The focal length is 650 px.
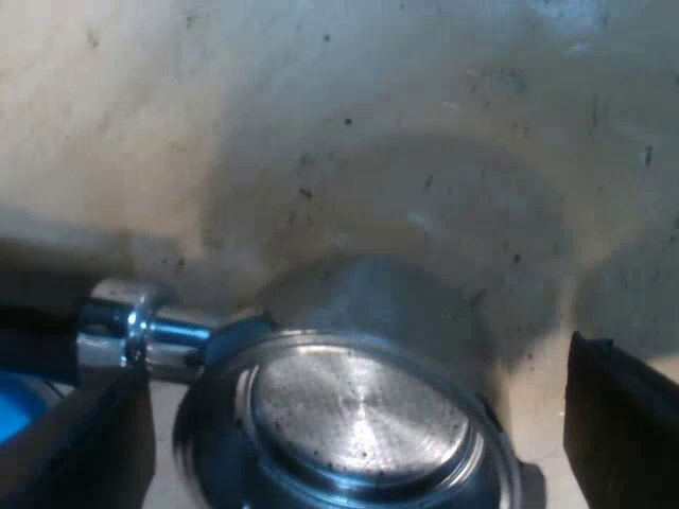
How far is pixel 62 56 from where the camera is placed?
0.438 feet

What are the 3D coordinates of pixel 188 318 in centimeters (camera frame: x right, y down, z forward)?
(-3.4, 1.1, 13.7)

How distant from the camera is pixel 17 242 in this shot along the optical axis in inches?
6.35

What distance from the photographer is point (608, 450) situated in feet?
0.301

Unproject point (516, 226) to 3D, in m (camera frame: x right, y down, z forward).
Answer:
(0.032, -0.008, 0.123)

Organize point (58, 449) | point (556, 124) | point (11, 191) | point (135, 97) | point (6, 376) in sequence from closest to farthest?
point (58, 449)
point (556, 124)
point (135, 97)
point (11, 191)
point (6, 376)

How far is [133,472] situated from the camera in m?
0.093

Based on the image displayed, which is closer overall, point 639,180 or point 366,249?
point 639,180

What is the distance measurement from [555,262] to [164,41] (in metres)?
0.086

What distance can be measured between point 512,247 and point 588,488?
4.5 centimetres

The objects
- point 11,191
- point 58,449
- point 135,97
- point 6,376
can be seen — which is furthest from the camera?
point 6,376

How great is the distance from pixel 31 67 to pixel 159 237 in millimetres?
44

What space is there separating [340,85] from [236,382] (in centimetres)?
5.8

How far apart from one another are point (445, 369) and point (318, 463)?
4.5 centimetres

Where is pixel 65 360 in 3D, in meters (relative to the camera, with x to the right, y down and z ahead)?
(-0.059, 0.020, 0.136)

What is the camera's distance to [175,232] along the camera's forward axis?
0.479 ft

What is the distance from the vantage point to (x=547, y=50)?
0.352 feet

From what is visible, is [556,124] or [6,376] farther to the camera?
[6,376]

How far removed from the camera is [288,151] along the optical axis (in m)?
0.129

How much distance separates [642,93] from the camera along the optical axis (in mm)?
106

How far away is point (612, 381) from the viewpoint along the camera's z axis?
8.9 cm

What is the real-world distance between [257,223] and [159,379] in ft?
0.129

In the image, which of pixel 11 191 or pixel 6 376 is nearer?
pixel 11 191
